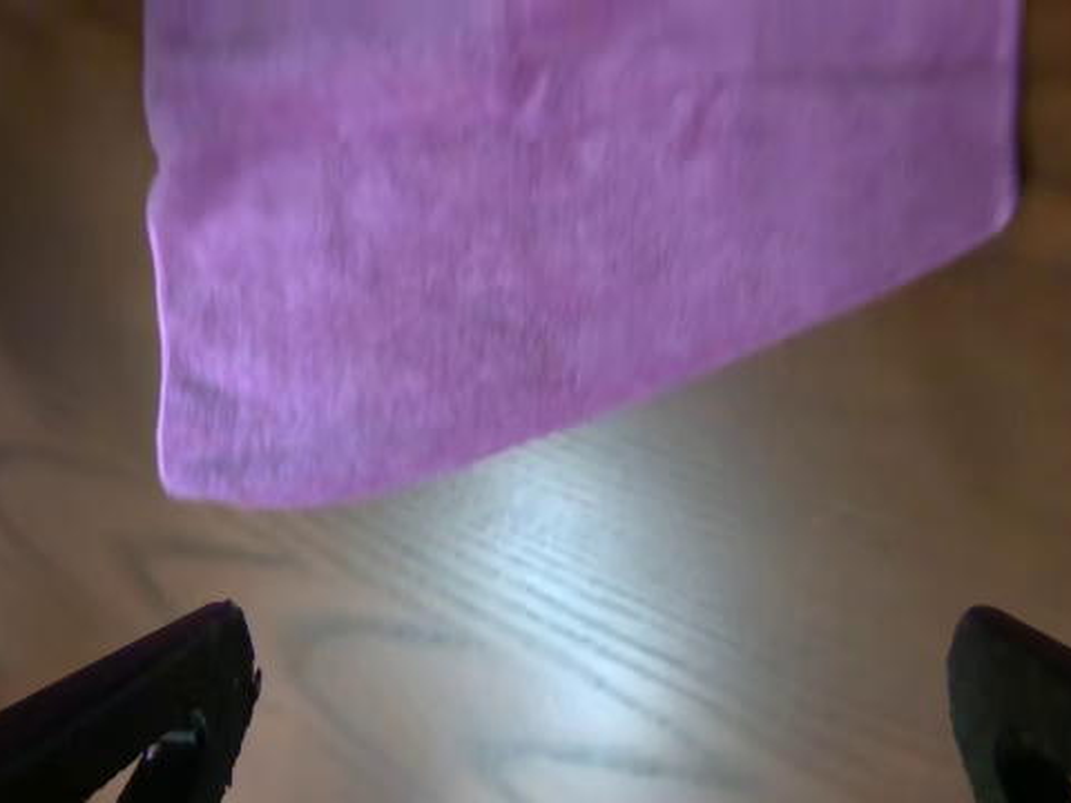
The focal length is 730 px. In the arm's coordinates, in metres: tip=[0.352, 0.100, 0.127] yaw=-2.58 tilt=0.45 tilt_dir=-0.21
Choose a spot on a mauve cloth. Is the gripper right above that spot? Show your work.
Mauve cloth: at (516, 201)
Where the gripper would land: (740, 462)
Offset right in the picture ~ -0.073 m
Offset up in the picture ~ 0.081 m
Picture right, in the arm's axes = (cos(yaw), sin(yaw)) = (cos(-2.58), sin(-2.58)) = (-0.846, -0.533)
Picture up, in the arm's axes = (-sin(yaw), cos(yaw)) = (0.533, -0.846)
Move = offset right * picture right + offset up * picture up = -0.073 * (-0.846, -0.533) + 0.081 * (0.533, -0.846) = (0.105, -0.030) m
New position = tip + move = (0.352, 0.100) + (0.105, -0.030) = (0.457, 0.070) m
Distance to move = sqrt(0.105**2 + (-0.030)**2) = 0.109 m
Lined up (within 0.02 m)? 0.109 >= 0.02, so no
